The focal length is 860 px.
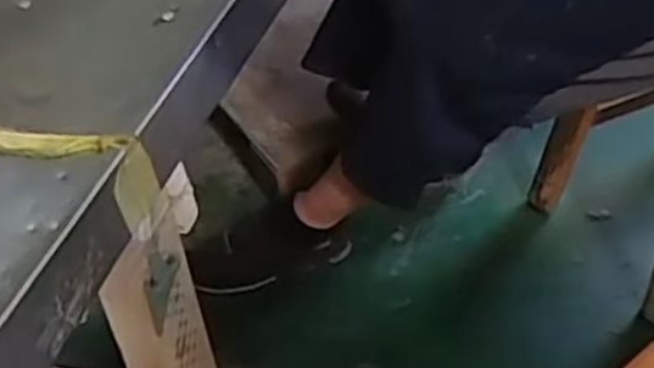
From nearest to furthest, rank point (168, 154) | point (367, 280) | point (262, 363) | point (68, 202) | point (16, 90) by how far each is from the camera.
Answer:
point (68, 202), point (16, 90), point (262, 363), point (367, 280), point (168, 154)

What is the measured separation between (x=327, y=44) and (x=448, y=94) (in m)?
0.258

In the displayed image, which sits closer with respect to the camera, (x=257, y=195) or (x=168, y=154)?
(x=257, y=195)

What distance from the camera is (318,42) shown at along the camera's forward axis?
120.5cm

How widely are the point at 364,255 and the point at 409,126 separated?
1.345 ft

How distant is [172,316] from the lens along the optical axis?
91.7 centimetres

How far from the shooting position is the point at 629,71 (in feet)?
3.288

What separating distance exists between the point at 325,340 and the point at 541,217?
1.495 feet

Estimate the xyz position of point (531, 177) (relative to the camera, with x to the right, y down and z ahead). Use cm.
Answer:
(34.7, -1.2, 147.3)

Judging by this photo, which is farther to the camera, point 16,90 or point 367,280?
point 367,280

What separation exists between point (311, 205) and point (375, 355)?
0.768 feet

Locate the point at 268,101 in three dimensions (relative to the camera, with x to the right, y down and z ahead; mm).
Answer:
(-106, -149, 1551)

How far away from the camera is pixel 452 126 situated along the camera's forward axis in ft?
3.419

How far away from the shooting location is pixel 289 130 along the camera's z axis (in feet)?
4.826

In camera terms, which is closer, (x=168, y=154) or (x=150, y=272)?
(x=150, y=272)

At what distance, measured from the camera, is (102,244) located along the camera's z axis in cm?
52.1

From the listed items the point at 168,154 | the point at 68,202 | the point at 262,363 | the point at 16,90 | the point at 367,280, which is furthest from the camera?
the point at 168,154

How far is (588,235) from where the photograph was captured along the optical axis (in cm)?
148.6

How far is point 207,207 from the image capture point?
58.88 inches

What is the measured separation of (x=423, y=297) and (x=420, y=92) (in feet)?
1.486

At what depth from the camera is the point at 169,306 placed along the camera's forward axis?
913 millimetres

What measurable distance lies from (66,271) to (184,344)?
0.478 m

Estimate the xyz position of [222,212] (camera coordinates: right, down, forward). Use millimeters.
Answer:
(-178, 48, 1473)
